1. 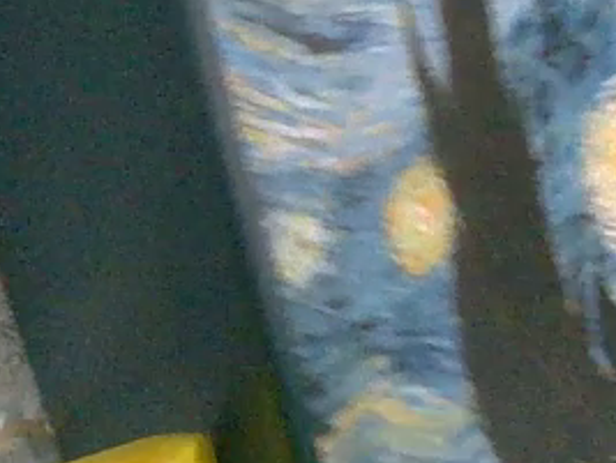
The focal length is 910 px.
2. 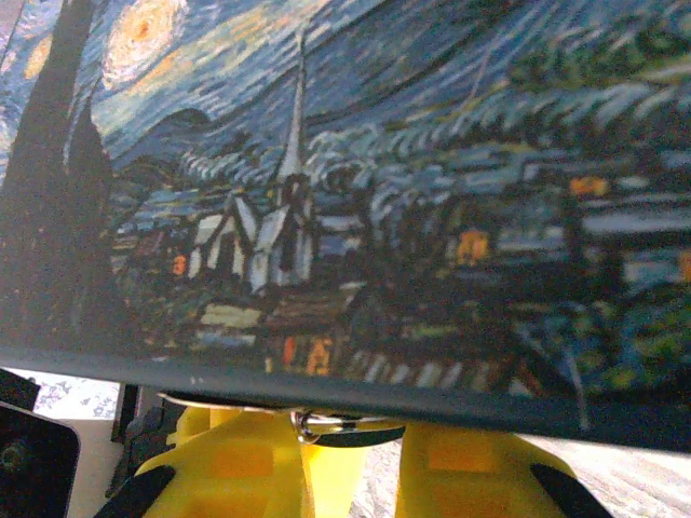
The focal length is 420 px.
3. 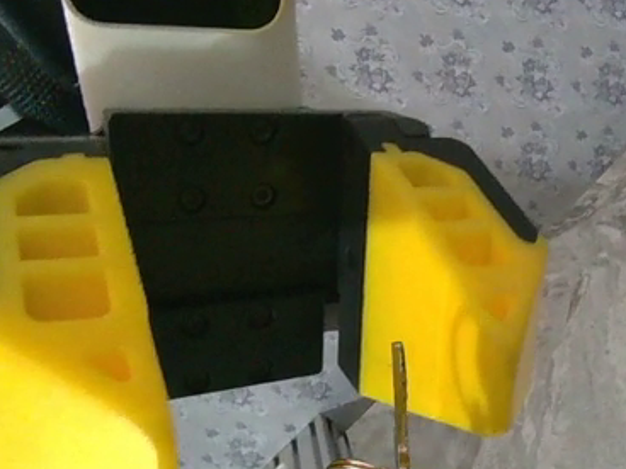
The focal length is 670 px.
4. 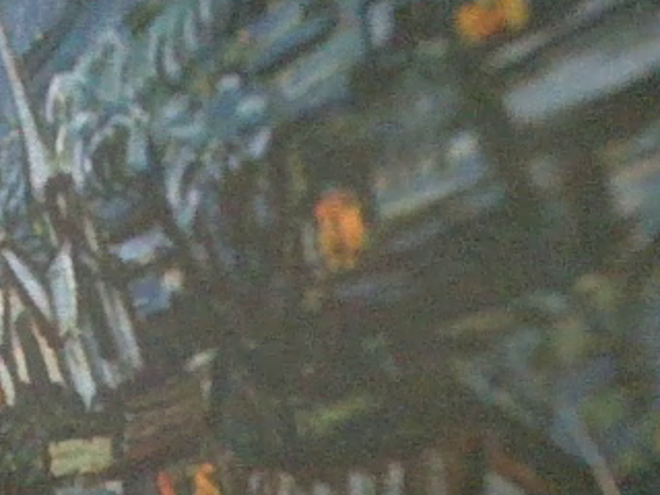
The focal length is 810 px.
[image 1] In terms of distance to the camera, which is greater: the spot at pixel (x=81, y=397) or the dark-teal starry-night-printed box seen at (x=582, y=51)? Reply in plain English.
My answer is the spot at pixel (x=81, y=397).
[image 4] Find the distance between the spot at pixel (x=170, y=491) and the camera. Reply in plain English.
59 millimeters.
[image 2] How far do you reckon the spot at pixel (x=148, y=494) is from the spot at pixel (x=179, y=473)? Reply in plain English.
roughly 5 millimeters
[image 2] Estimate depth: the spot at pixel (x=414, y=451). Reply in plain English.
I'd say 70 millimeters.
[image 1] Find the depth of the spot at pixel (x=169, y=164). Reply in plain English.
It's roughly 87 millimeters from the lens.
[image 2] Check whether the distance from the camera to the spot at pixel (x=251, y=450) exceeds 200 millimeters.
Nope
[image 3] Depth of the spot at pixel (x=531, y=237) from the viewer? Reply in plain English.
About 125 millimeters from the camera.
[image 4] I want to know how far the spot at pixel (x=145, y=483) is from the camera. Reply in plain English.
About 60 millimeters.
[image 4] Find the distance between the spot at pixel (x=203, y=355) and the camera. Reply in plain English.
That's 56 millimeters.
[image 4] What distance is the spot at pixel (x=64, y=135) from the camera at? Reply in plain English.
The depth is 61 millimeters.
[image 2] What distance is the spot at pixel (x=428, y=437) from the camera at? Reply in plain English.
Close to 71 millimeters.
